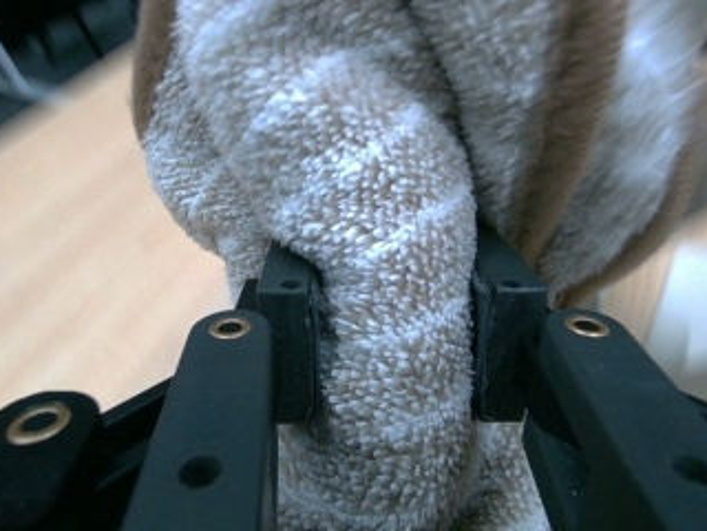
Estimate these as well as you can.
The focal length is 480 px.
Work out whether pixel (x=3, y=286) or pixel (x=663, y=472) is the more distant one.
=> Pixel (x=3, y=286)
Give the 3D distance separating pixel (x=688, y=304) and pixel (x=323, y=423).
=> 20.6 cm
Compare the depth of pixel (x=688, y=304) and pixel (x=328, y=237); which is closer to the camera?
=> Pixel (x=328, y=237)
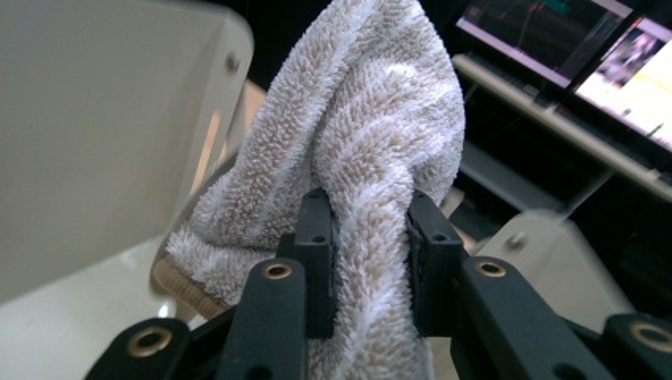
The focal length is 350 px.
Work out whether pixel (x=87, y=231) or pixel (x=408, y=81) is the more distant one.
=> Pixel (x=87, y=231)
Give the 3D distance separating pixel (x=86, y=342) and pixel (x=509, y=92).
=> 166.8 cm
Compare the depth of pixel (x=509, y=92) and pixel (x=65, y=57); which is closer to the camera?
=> Pixel (x=65, y=57)
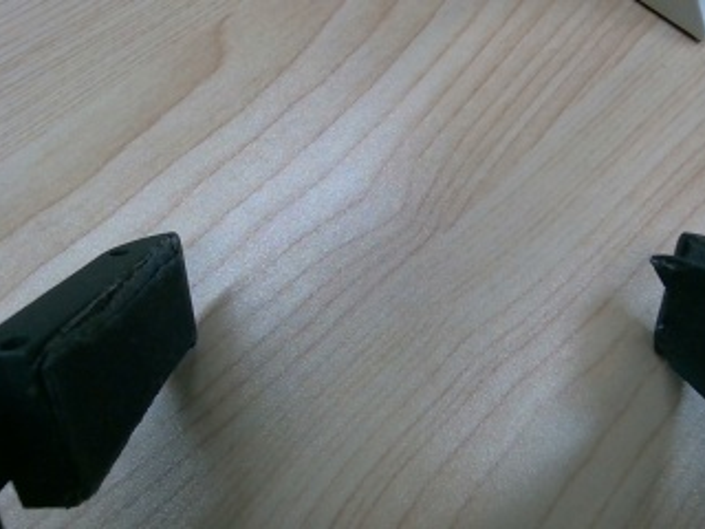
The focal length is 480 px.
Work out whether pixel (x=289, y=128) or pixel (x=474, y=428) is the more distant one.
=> Pixel (x=289, y=128)
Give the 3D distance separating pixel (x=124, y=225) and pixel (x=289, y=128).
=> 4.4 cm
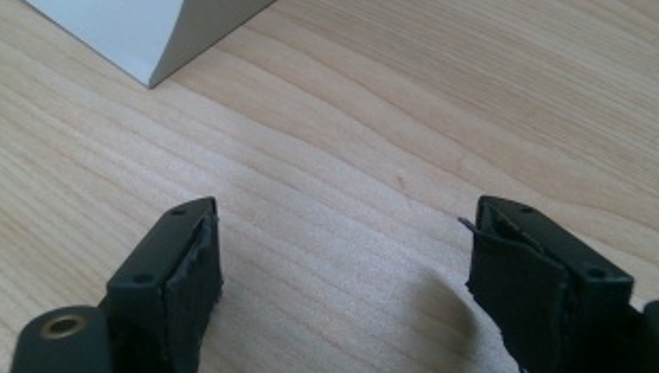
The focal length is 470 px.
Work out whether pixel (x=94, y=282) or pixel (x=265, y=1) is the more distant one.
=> Pixel (x=265, y=1)
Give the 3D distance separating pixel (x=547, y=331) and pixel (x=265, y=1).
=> 13.5 cm
